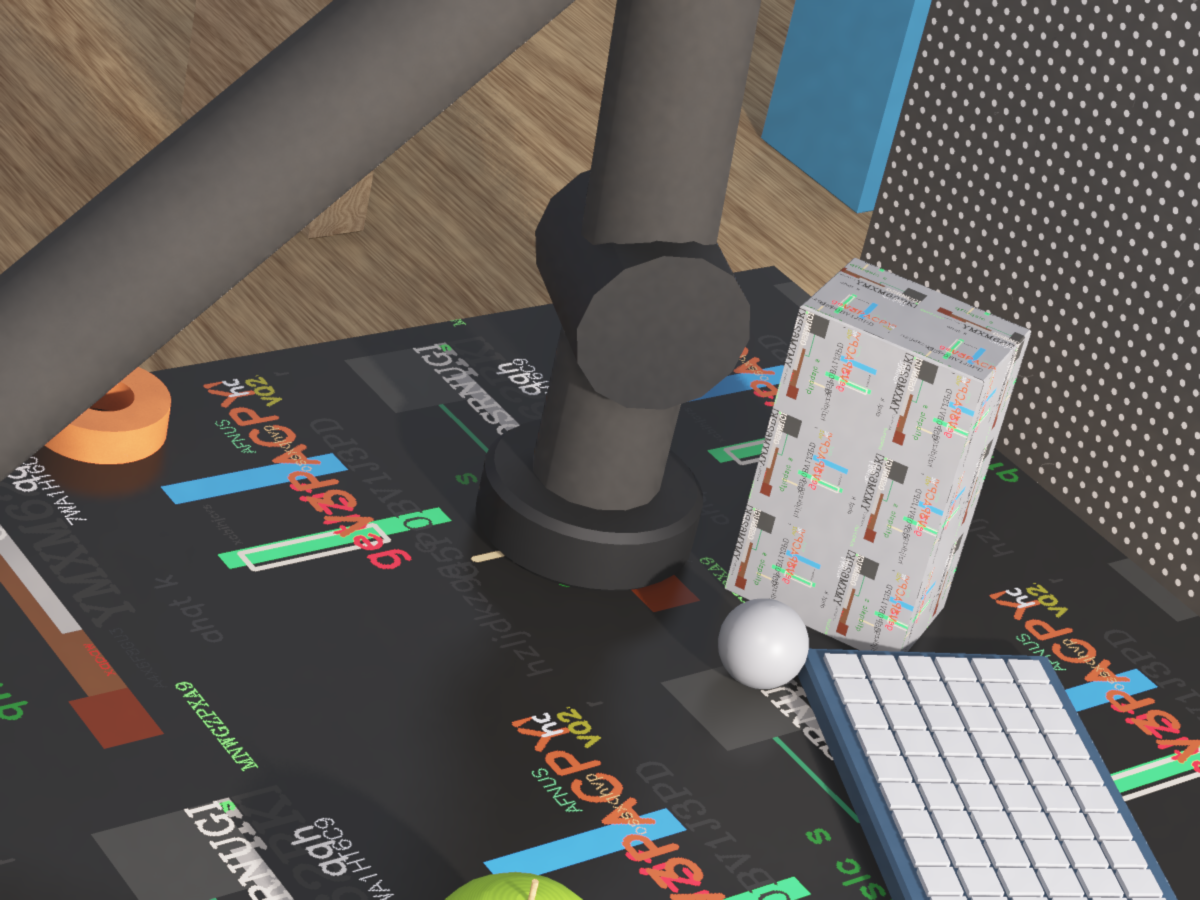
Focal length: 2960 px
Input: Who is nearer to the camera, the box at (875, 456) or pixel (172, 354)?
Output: The box at (875, 456).
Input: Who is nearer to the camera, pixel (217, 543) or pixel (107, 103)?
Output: Pixel (217, 543).
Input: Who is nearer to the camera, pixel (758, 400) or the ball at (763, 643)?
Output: The ball at (763, 643).
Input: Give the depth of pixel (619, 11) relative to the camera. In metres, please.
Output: 1.33 m.
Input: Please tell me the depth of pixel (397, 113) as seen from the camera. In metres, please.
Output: 1.22 m.
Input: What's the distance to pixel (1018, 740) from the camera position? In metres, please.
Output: 1.38 m.
